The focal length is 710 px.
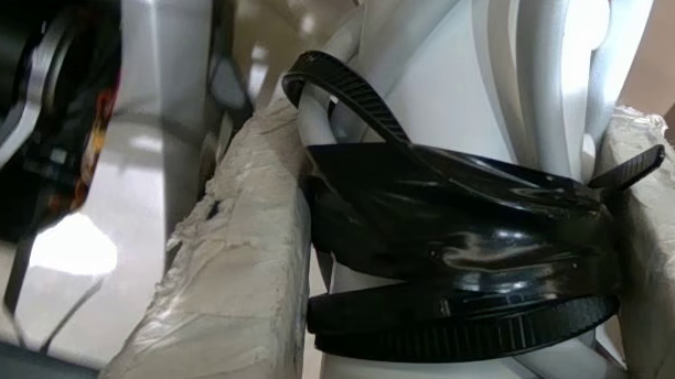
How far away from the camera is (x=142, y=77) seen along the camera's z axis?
725 millimetres

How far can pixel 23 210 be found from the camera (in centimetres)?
80.5

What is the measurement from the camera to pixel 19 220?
81.2cm

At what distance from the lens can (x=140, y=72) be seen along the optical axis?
2.367ft

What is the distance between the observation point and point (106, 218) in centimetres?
80.1

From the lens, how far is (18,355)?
0.399 m
